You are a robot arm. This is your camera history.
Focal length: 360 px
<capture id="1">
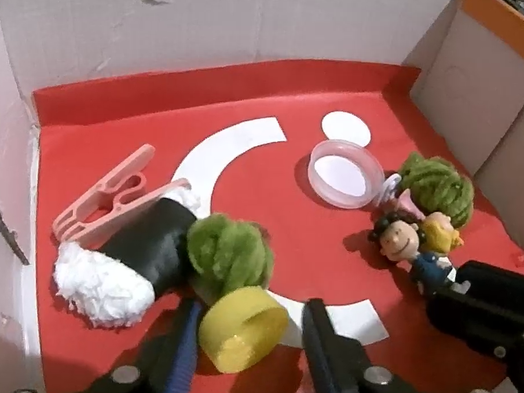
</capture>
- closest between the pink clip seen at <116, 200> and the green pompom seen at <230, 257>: The green pompom.
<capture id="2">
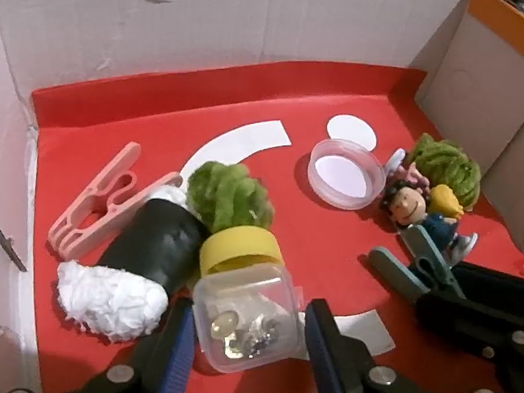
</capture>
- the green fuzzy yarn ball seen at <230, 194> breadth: 3.1 cm.
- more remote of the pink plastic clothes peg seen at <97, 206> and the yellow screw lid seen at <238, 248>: The pink plastic clothes peg.
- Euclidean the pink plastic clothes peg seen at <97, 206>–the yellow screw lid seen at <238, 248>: 6.8 cm.
